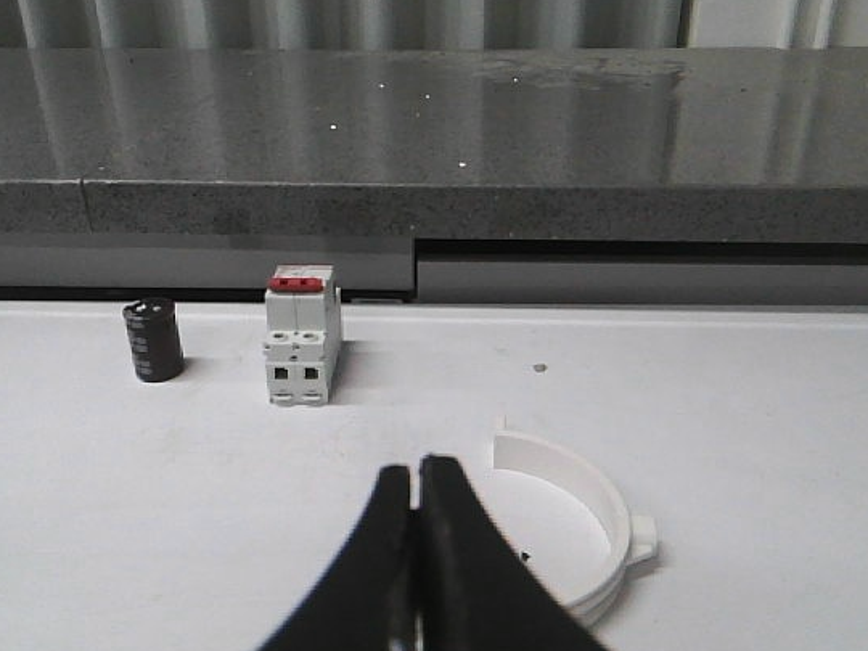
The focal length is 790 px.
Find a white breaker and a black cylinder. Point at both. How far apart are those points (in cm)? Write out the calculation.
White breaker: pixel (302, 296), depth ≈ 46.2 cm
Black cylinder: pixel (153, 333), depth ≈ 48.2 cm
Gap in the image plane ≈ 9.6 cm
Depth gap = 48.2 - 46.2 = 2.0 cm
Straight-line distance = √(gap in the image plane² + depth gap²) = √(9.6² + 2.0²) = 9.8 cm
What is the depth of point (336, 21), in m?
1.050
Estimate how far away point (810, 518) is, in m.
0.383
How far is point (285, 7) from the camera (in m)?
1.017
